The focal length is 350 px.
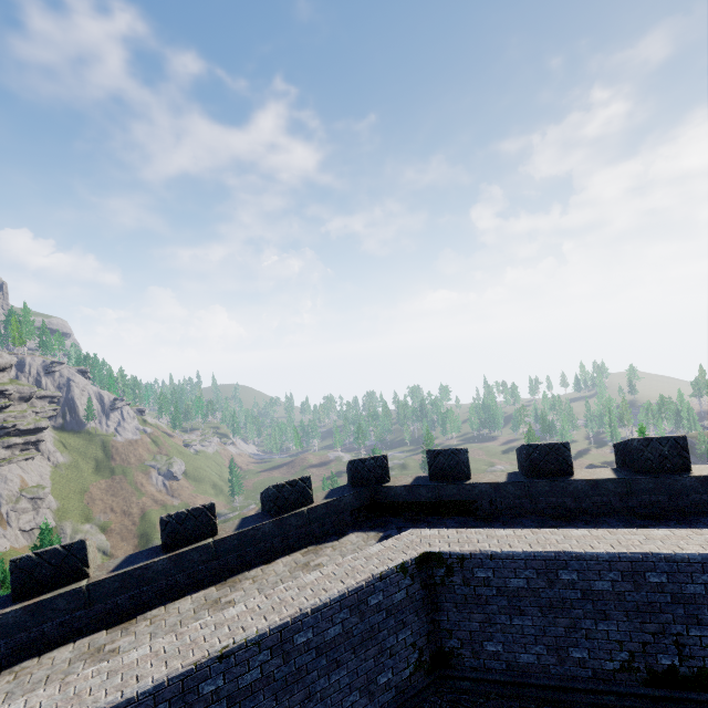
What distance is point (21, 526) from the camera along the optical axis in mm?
65250

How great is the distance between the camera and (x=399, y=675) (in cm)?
708

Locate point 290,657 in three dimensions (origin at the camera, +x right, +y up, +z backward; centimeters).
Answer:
(-109, -520, -606)

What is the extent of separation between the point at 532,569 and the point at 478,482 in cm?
407

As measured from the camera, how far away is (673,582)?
6.54 metres

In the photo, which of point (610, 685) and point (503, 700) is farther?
point (503, 700)

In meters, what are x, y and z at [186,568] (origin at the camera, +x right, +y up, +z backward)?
(-4.25, -5.42, -8.97)

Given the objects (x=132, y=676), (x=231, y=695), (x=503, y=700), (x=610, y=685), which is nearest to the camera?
(x=132, y=676)

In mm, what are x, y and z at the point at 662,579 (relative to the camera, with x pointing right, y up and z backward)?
(5728, -4186, -6582)

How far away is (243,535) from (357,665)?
4.47 m

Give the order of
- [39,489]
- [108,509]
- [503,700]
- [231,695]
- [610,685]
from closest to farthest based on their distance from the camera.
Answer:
[231,695] < [610,685] < [503,700] < [39,489] < [108,509]

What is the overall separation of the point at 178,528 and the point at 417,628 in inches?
246

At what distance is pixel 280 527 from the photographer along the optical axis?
33.8ft

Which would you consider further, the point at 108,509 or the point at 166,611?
the point at 108,509

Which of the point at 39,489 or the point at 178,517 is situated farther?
the point at 39,489

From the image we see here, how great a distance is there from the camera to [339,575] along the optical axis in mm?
7117

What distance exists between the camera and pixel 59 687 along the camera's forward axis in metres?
5.19

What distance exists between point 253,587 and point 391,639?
367 cm

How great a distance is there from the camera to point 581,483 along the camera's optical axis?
10.5 meters

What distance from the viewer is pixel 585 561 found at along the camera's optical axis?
6.89 meters

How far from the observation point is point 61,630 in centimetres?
765

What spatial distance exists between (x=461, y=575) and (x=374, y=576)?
1.94 m

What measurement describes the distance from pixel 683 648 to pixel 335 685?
6401 mm
